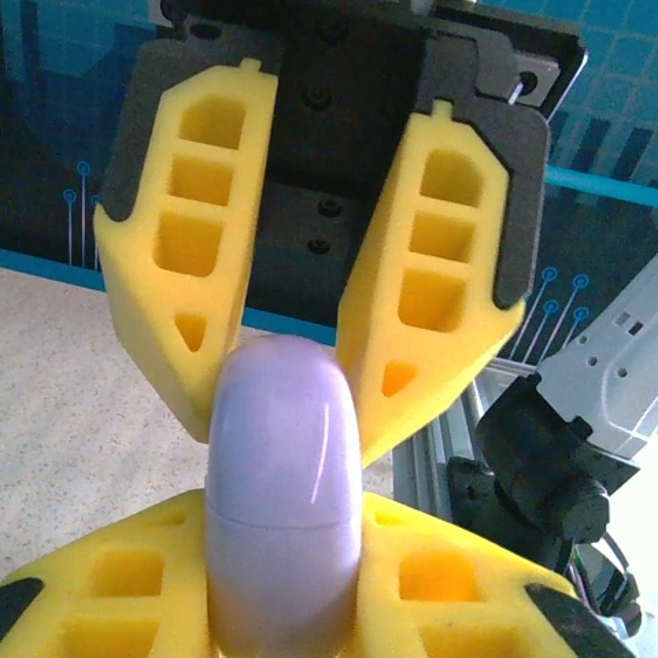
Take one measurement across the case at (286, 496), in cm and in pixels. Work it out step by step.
True size ≈ 1.9 cm
Edges: (204, 496), (362, 496)
Apparent size = 362 − 204 = 158 px
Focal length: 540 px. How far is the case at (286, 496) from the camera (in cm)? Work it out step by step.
Depth = focal length × true size / apparent size = 540 × 1.9 / 158 = 6.5 cm
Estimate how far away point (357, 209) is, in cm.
14.1
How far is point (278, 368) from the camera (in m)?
0.07
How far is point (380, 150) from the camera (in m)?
0.13
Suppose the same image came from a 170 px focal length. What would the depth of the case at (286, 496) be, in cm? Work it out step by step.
Depth = focal length × true size / apparent size = 170 × 1.9 / 158 = 2.0 cm
